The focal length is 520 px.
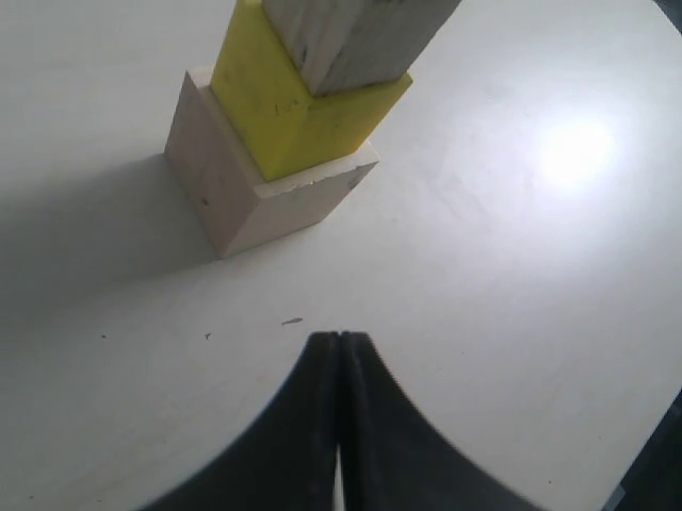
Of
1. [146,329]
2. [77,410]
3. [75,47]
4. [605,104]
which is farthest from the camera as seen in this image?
[605,104]

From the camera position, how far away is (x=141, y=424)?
0.854 feet

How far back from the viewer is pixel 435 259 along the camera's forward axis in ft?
1.271

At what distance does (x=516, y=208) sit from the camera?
450 mm

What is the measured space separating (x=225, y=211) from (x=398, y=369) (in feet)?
0.490

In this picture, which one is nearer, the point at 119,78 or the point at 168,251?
the point at 168,251

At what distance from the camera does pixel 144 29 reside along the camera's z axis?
359 mm

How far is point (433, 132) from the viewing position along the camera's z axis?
1.456 ft

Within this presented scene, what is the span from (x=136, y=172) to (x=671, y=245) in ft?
1.643

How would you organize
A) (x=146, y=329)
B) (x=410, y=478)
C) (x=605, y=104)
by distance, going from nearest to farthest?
1. (x=410, y=478)
2. (x=146, y=329)
3. (x=605, y=104)

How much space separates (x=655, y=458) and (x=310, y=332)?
11.62 inches

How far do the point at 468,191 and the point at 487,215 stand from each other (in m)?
0.025

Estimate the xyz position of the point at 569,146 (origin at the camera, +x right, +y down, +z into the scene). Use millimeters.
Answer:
(227, -84, 521)

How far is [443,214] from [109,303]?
0.248 m

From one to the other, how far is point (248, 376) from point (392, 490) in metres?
0.243

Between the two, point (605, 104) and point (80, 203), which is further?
point (605, 104)

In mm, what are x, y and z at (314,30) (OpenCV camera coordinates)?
(-9, -74, 194)

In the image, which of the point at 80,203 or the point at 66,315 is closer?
the point at 66,315

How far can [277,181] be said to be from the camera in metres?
0.258

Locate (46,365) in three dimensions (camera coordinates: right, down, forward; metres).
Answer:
(-0.140, 0.064, 0.254)

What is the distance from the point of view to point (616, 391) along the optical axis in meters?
0.411

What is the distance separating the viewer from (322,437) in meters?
0.076

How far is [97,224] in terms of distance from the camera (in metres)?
0.291
